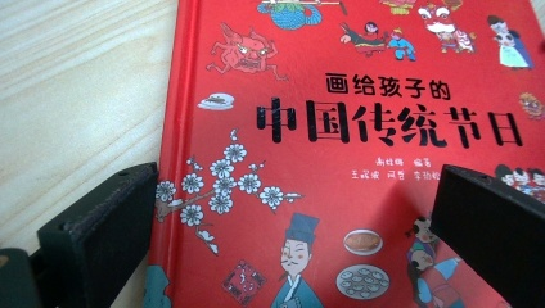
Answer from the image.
depth of the printed cover at (360,128) (mm):
97
distance camera to pixel (274,126) (mm):
96
pixel (523,285) depth (from camera) (mm):
61
straight-line distance pixel (347,185) to the printed cover at (360,128) (mm):
21
measured depth of pixel (474,254) (mm):
72
pixel (54,93) depth estimate (mm):
107
pixel (202,57) distance from lens (mm):
102
point-to-point distance pixel (202,57)–pixel (54,93) (mm):
60
